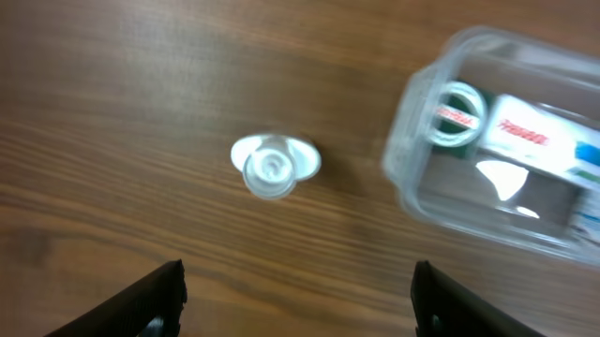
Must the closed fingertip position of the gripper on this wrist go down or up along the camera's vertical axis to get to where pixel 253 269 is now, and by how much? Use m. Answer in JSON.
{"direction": "down", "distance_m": 0.074}

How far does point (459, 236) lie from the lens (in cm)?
32.1

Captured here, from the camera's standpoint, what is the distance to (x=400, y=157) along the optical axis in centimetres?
30.6

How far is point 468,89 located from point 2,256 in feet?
1.643

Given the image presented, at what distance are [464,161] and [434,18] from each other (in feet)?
0.469

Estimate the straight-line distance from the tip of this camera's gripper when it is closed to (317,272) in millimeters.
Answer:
245

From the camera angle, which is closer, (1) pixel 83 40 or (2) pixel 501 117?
(2) pixel 501 117

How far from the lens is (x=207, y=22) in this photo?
289 millimetres

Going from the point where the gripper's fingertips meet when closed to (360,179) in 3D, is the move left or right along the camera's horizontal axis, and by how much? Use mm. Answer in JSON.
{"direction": "right", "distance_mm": 61}

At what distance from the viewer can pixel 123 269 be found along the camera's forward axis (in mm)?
327

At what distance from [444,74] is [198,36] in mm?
237

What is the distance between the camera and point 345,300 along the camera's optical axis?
1.089ft

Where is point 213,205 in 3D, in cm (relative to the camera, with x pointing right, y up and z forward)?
(-9.2, -3.8, 31.5)

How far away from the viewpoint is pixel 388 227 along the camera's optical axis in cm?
31.9

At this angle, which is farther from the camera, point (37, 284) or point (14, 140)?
point (37, 284)

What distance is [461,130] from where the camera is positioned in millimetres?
270

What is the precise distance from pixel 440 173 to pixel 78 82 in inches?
14.69

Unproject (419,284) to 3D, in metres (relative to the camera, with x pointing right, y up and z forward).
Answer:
(0.035, -0.034, 0.090)

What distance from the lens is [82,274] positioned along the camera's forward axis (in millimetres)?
328

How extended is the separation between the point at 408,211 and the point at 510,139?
11.4 centimetres

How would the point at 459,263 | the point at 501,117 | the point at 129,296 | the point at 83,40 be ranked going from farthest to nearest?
the point at 459,263
the point at 83,40
the point at 501,117
the point at 129,296

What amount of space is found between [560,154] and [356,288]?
234mm

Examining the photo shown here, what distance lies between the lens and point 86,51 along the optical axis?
0.961ft

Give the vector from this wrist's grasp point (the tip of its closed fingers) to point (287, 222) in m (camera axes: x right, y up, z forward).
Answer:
(-0.014, -0.022, 0.223)

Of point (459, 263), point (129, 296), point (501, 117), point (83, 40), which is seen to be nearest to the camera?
point (129, 296)

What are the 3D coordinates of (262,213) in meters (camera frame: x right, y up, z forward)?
(-0.041, -0.046, 0.317)

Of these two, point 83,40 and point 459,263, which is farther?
point 459,263
